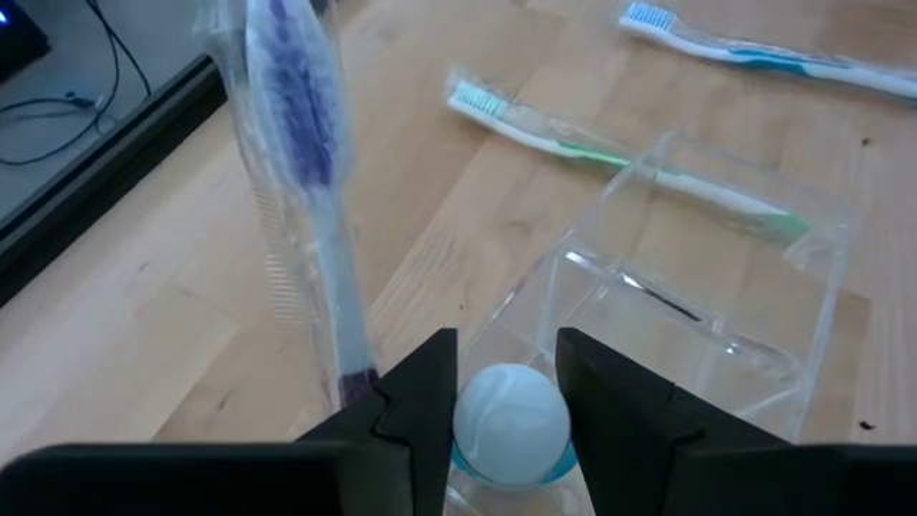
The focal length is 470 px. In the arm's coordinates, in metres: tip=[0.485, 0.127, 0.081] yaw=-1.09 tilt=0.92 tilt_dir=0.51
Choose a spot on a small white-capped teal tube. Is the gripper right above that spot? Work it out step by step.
Small white-capped teal tube: at (515, 420)
Going straight down, the gripper lands at: (498, 427)
Offset right in the image ≈ 0.000 m
Offset up in the image ≈ -0.022 m
Image right, in the arm's axes = (cos(yaw), sin(yaw)) = (cos(-1.09), sin(-1.09)) = (0.462, -0.887)
Image up, in the arm's axes = (-sin(yaw), cos(yaw)) = (0.887, 0.462)
Move = offset right × image right + offset up × image up = 0.000 × (0.462, -0.887) + (-0.022) × (0.887, 0.462) = (-0.020, -0.010) m
Goal = tip + move = (0.485, 0.127) + (-0.020, -0.010) = (0.465, 0.117) m
Length of the move = √((-0.020)² + (-0.010)²) = 0.022 m
Lined up (within 0.02 m)? 0.022 ≥ 0.02, so no
